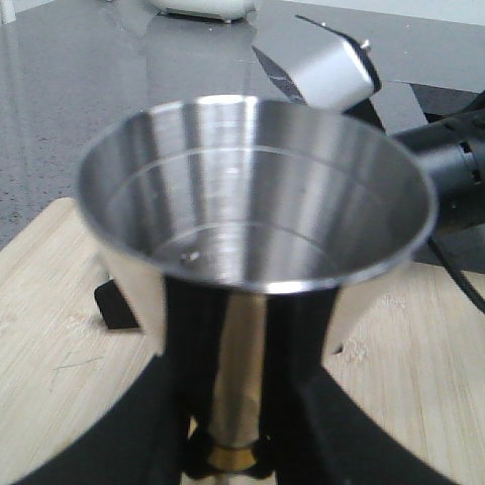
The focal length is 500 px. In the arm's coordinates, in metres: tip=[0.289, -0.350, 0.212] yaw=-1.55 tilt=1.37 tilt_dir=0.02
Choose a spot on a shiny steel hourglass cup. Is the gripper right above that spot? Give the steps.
Shiny steel hourglass cup: at (255, 192)
Where the gripper would land: (233, 363)
Offset right in the image ≈ 0.001 m
Offset up in the image ≈ -0.002 m
Image right, in the arm's axes = (cos(yaw), sin(yaw)) = (cos(-1.55), sin(-1.55)) = (0.021, -1.000)
Image up, in the arm's axes = (-sin(yaw), cos(yaw)) = (1.000, 0.021)
Move = offset right × image right + offset up × image up = 0.001 × (0.021, -1.000) + (-0.002) × (1.000, 0.021) = (-0.002, -0.001) m
Target = tip + move = (0.289, -0.350) + (-0.002, -0.001) = (0.287, -0.351) m
Distance to move = √((-0.002)² + (-0.001)²) = 0.002 m
Lined up (within 0.02 m)? 0.002 < 0.02, so yes
